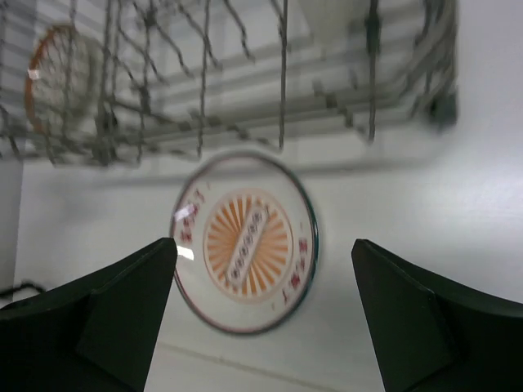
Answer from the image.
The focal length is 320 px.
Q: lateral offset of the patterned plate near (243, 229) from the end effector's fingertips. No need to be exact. 2 centimetres left.
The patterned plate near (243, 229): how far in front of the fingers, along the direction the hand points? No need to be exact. Approximately 14 centimetres.
